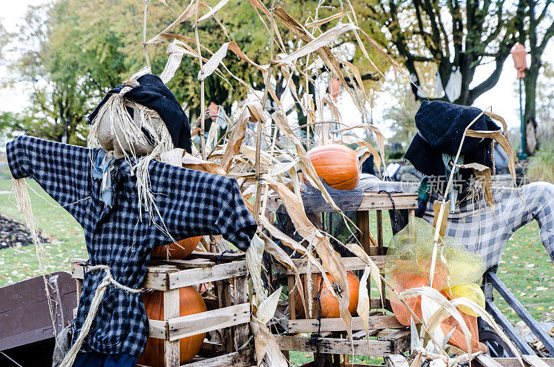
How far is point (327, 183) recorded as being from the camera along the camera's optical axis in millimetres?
2502

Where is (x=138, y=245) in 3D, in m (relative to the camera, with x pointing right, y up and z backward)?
(-0.59, -0.26, -1.97)

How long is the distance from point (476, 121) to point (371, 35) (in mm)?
9931

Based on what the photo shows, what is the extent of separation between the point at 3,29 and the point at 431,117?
26.5m

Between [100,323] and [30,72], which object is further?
[30,72]

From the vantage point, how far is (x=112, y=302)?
1969 millimetres

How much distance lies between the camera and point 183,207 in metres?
1.88

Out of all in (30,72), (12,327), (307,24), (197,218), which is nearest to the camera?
(197,218)

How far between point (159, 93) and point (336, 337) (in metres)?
1.67

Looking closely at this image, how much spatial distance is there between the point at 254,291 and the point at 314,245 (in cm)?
40

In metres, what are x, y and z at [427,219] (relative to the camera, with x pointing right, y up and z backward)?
(0.91, -0.21, -2.80)

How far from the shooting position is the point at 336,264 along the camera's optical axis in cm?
201

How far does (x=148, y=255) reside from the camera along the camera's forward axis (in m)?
1.95

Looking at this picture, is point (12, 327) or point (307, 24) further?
point (12, 327)

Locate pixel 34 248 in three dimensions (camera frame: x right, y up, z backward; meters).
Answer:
(-3.99, -1.06, -7.63)

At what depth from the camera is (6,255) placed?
709cm

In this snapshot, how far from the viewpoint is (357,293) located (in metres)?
2.52

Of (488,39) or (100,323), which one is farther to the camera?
(488,39)

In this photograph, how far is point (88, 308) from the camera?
6.65ft

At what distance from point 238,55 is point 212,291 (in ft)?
4.95

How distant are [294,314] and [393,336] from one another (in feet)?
1.61

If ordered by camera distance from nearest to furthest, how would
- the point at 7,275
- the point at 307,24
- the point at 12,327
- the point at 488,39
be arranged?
the point at 307,24 < the point at 12,327 < the point at 7,275 < the point at 488,39

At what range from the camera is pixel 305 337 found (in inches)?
91.0
